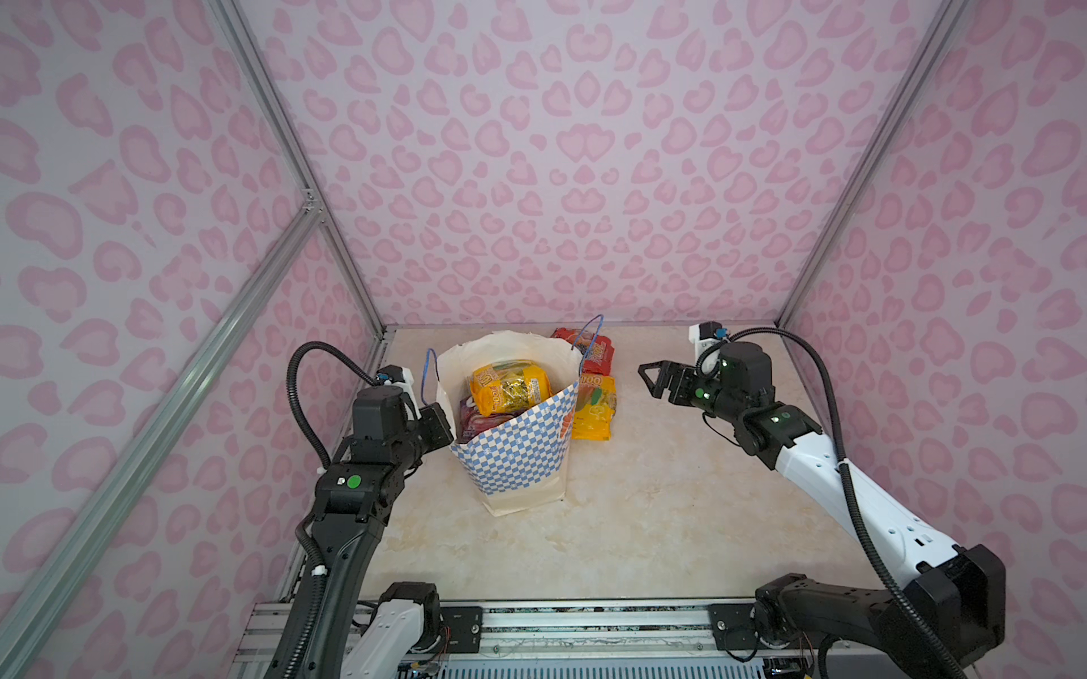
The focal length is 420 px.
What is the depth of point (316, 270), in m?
0.971
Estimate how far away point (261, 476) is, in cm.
80.0
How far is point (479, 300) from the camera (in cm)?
119.6
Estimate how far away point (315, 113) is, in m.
0.825
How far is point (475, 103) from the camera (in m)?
0.827
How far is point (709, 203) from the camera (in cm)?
99.0
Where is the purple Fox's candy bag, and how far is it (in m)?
(471, 422), 0.869 m
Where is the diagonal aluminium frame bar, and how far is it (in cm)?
(136, 461), 53.0 cm
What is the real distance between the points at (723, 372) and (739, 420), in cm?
7.3
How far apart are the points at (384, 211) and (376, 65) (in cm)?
29.3
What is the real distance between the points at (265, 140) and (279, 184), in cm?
7.8
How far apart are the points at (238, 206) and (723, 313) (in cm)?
117.3
